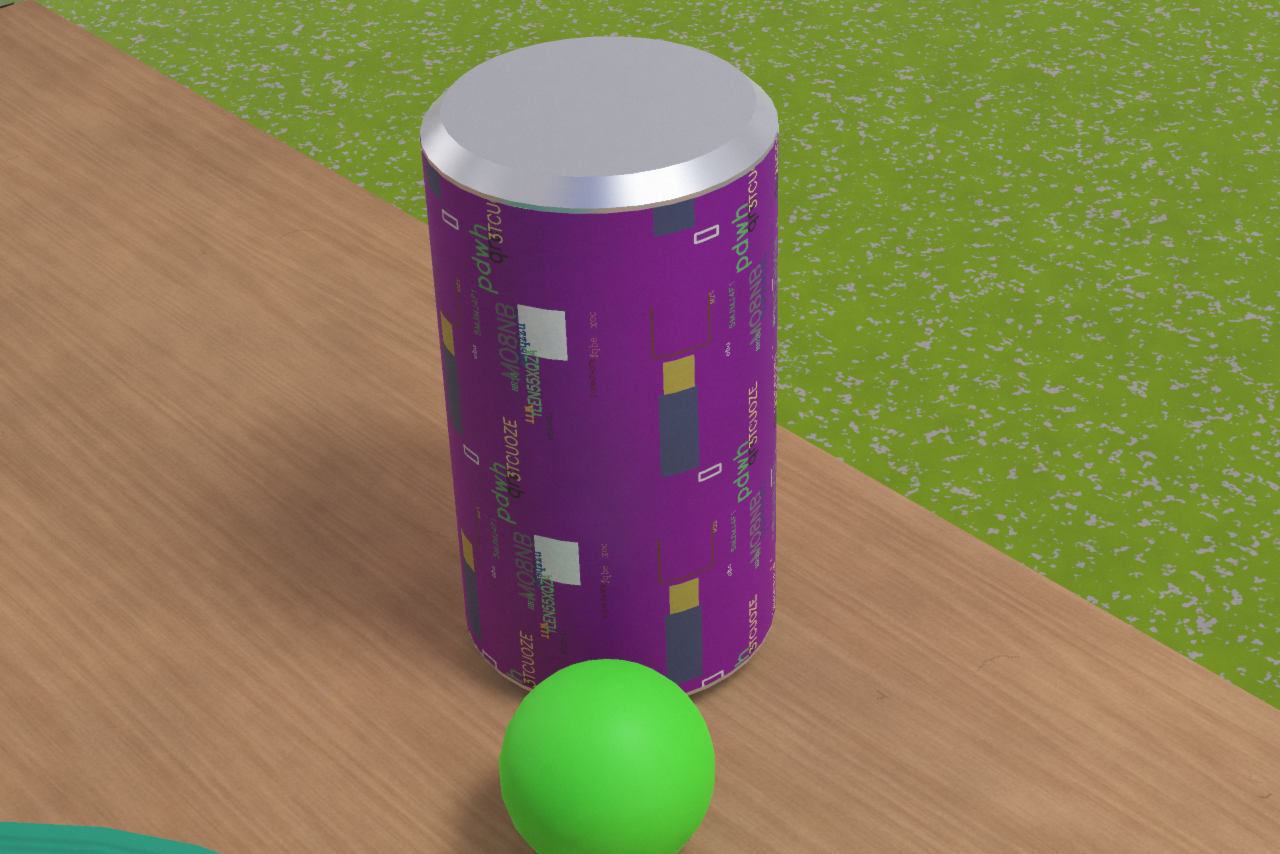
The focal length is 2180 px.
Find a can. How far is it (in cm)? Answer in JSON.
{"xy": [609, 354], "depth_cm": 39.2}
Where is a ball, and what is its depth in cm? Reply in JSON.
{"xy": [607, 762], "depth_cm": 38.3}
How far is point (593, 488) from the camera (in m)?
0.409
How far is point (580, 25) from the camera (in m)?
2.736
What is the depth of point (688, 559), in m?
0.423
